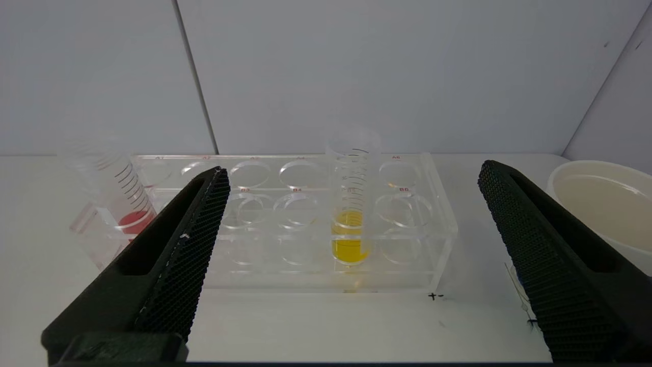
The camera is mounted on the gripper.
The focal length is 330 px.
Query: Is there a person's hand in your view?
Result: No
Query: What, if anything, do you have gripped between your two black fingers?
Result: Nothing
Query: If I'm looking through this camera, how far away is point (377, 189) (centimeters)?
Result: about 23.5 centimeters
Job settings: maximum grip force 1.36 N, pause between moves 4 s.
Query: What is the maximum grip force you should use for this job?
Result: 1.36 N
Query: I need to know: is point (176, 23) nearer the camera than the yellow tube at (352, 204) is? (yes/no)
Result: no
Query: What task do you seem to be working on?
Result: Handling tubes of coloured liquid in a rack
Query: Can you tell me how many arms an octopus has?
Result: Eight
